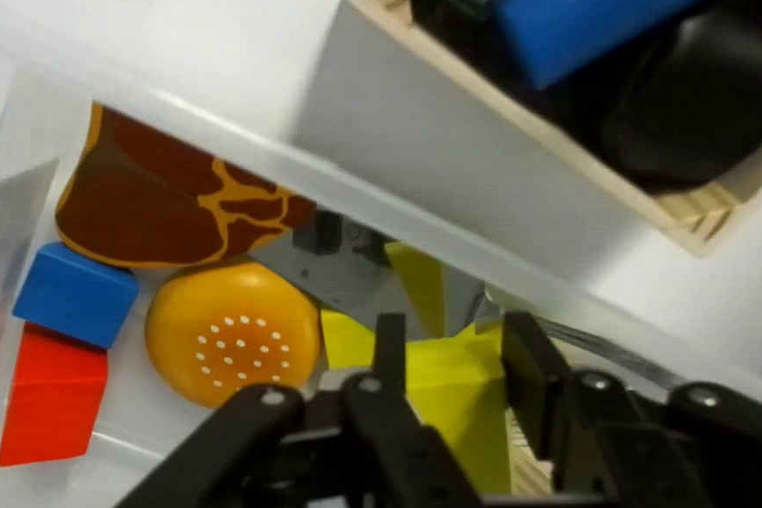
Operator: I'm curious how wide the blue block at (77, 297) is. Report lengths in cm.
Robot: 3.6 centimetres
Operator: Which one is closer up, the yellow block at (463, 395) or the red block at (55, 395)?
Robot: The yellow block
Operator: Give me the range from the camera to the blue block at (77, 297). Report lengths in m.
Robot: 0.230 metres
